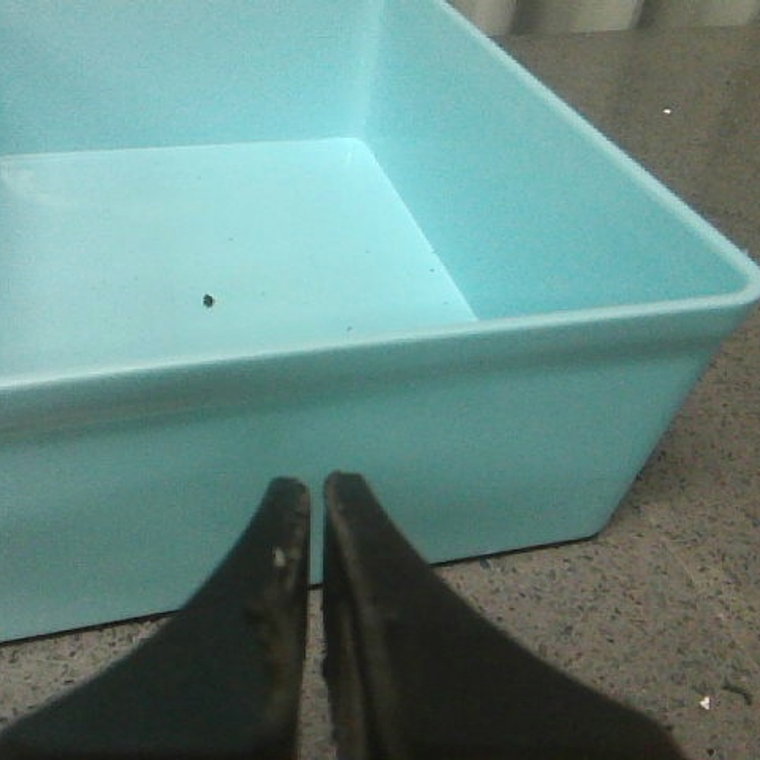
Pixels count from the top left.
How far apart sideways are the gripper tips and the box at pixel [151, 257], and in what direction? Left: 7.1 cm.
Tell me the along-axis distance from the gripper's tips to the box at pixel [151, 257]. Roughly 25.1 cm.
